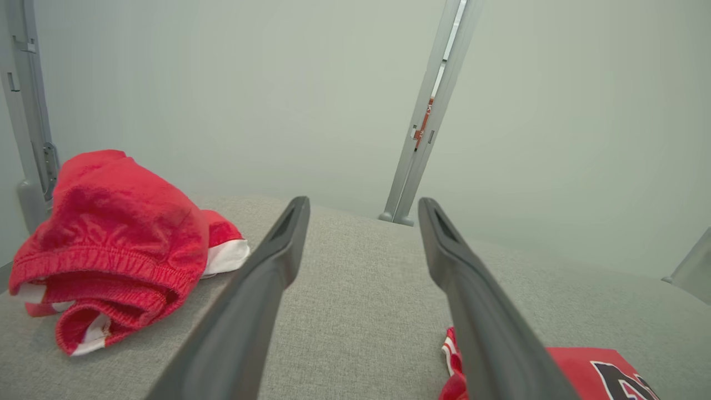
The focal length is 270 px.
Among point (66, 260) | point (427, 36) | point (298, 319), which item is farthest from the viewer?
point (427, 36)

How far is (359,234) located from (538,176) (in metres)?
0.612

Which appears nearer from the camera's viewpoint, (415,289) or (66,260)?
(66,260)

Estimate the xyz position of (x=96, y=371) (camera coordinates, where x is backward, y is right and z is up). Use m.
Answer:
(-0.183, -0.186, -0.130)

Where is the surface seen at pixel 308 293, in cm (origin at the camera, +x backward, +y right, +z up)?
(-28.7, -4.9, -10.9)

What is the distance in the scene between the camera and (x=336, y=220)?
450 millimetres

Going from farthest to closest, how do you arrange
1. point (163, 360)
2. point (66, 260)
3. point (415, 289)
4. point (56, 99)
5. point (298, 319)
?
point (56, 99)
point (415, 289)
point (298, 319)
point (163, 360)
point (66, 260)

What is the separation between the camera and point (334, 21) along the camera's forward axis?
0.621m

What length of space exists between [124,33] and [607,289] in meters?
1.152

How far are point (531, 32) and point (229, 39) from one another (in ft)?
2.330

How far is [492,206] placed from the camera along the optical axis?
78.9 cm

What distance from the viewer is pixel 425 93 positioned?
678mm

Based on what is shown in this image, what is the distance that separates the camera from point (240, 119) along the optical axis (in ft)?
2.342

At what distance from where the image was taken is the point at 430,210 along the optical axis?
0.097 meters

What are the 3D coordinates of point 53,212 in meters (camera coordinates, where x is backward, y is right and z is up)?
(-0.167, -0.197, -0.014)

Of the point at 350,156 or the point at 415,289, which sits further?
the point at 350,156

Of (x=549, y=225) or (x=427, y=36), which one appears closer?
(x=427, y=36)

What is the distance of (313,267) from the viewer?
32.3 cm

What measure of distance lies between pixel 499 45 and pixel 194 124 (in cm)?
79.6

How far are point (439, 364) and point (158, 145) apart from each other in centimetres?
85.3

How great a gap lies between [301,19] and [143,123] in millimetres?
511

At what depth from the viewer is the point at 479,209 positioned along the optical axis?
2.604ft

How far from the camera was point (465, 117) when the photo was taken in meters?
0.695
